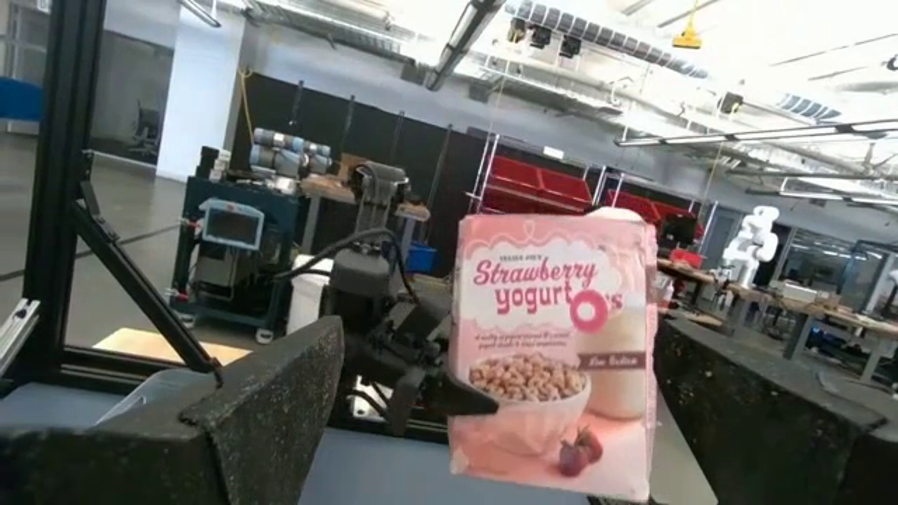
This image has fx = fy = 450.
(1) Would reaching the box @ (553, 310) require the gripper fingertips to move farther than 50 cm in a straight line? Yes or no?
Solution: no
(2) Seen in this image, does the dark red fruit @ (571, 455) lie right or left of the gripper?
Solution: right
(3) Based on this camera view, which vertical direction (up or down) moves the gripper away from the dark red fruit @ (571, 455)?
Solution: up
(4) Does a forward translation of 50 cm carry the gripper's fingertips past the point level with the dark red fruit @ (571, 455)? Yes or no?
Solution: yes
